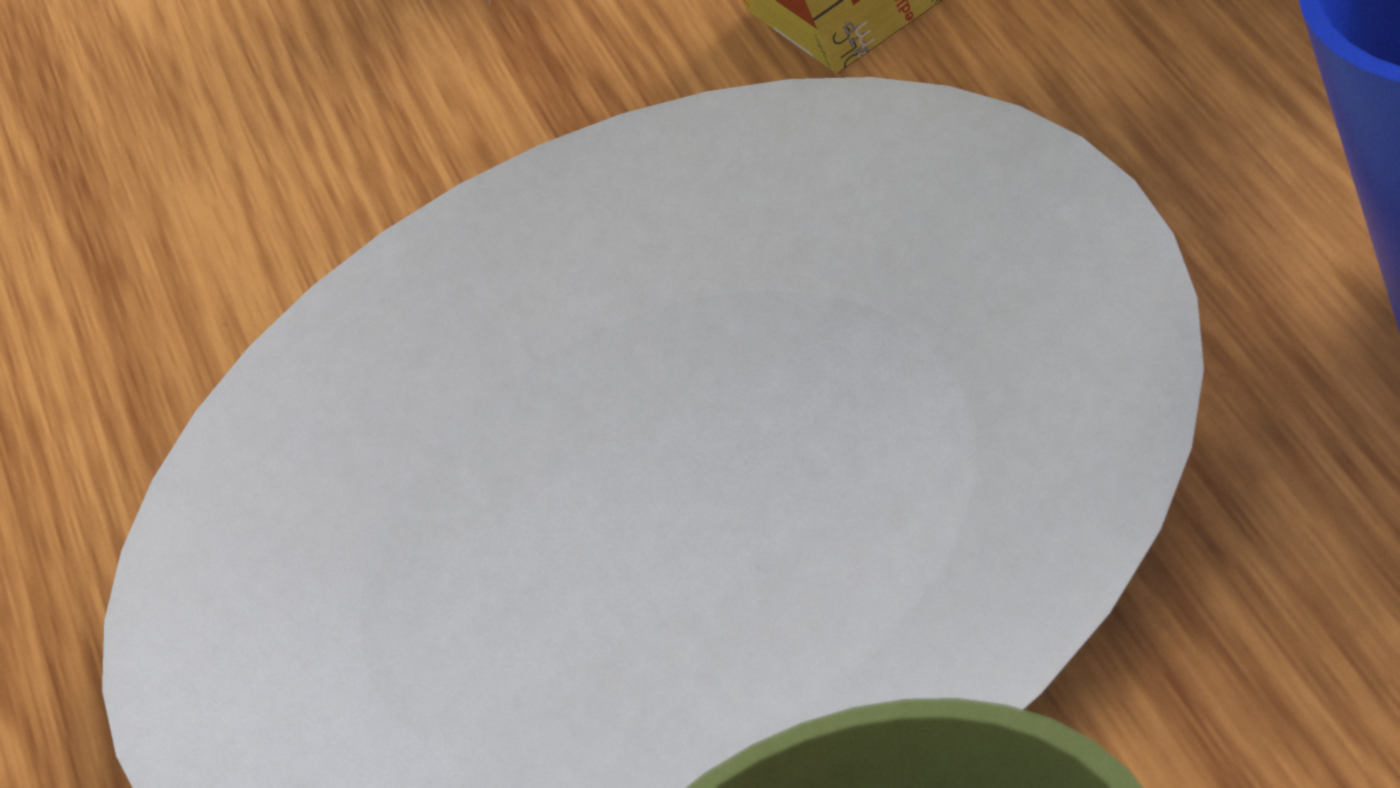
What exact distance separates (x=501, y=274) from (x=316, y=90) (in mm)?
115

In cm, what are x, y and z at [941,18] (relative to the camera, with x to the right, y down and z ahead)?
(5.0, -7.8, 69.6)

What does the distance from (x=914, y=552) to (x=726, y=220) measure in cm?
10.3

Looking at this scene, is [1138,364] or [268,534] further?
[268,534]

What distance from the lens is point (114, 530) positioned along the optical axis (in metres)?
0.672

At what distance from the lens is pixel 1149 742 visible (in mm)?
536

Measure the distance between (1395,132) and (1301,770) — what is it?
101 mm

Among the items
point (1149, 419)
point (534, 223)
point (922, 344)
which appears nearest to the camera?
point (1149, 419)

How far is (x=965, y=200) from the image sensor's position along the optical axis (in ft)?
2.064

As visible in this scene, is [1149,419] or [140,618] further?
[140,618]

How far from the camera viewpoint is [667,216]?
2.172ft

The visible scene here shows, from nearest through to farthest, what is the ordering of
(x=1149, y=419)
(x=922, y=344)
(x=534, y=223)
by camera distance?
(x=1149, y=419) < (x=922, y=344) < (x=534, y=223)

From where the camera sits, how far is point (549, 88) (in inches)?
28.69

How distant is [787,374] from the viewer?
626mm

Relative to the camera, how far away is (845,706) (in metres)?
0.555

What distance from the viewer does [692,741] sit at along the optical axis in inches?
22.31

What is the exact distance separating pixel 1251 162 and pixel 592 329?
0.132m

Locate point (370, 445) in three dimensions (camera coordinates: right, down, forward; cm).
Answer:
(-6.4, 1.0, 64.9)

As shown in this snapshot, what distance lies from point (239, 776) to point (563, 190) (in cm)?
14.9

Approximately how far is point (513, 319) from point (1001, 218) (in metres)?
0.103

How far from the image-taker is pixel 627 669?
585 mm

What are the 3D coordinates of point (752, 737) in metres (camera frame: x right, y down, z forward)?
(0.009, 0.058, 0.562)
